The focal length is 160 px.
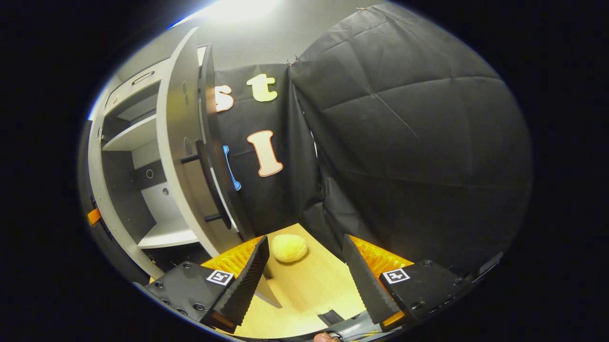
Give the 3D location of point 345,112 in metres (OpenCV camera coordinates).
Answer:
(0.171, -0.302, 0.591)

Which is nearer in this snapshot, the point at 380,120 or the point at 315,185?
the point at 380,120

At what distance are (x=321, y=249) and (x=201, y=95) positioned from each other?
0.84m

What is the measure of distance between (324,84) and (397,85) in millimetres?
396

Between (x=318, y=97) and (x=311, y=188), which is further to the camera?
(x=311, y=188)

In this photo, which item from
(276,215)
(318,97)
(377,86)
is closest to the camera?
(377,86)

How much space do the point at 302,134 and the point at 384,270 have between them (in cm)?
96.1

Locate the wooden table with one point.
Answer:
[304, 294]

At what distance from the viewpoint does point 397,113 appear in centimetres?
38.5

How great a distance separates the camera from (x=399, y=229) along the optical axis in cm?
54.4

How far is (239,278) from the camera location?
6.6 centimetres

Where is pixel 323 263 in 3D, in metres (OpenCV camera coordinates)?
(0.078, 0.445, 0.561)

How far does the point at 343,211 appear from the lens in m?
0.96

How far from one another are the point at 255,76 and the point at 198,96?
73.2cm

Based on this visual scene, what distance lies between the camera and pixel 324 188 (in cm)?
104.5

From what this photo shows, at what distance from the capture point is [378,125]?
1.544ft

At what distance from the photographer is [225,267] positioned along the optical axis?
0.08 m

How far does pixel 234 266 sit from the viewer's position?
82 millimetres
